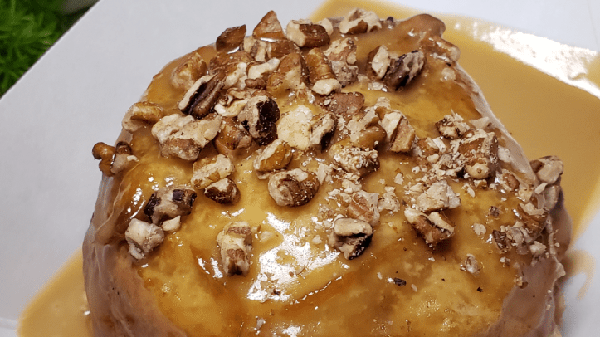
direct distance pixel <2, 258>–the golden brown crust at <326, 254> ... 10 cm.
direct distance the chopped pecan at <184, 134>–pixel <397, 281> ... 6 cm.
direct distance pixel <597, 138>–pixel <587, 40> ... 3 cm.
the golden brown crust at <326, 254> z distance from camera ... 20 cm.
